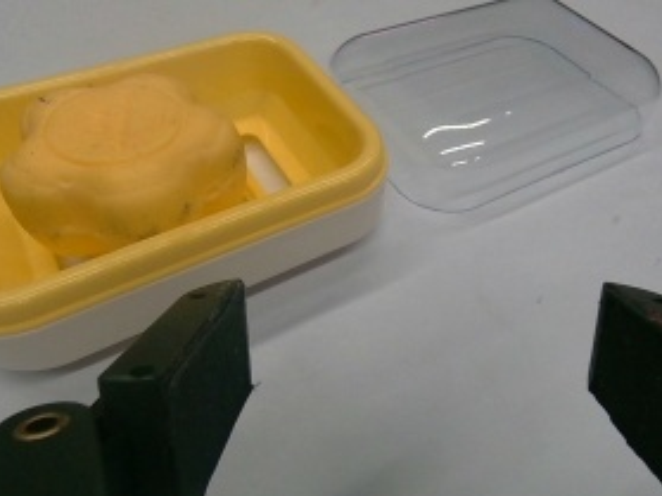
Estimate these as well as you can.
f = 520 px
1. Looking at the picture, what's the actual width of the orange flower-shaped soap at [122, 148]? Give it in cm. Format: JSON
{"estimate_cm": 6.2}
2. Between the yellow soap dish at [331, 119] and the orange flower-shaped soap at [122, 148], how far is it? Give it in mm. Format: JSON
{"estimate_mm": 69}
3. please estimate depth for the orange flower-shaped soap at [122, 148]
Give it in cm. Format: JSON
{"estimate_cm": 13.6}
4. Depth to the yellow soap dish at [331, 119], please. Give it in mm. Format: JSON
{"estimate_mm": 176}
